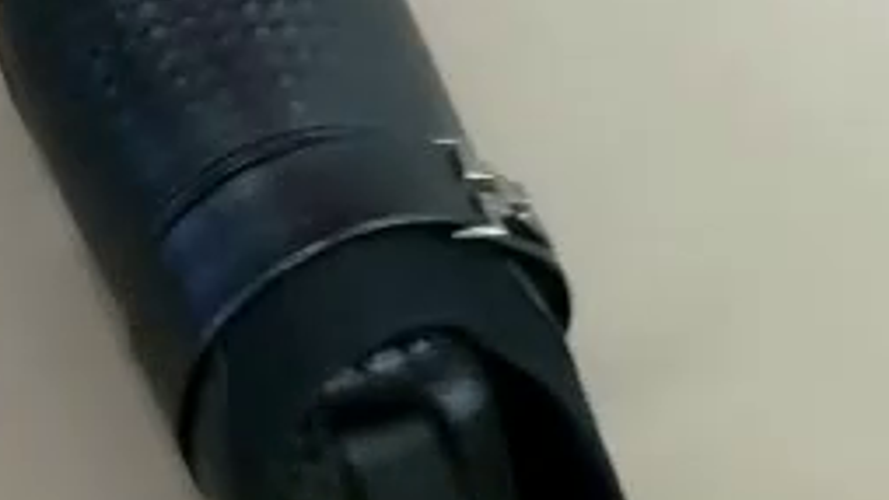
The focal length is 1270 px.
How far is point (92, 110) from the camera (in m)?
0.220
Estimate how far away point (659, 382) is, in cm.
33.4
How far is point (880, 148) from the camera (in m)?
0.357
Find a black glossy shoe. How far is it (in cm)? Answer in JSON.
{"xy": [341, 291], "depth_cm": 19.9}
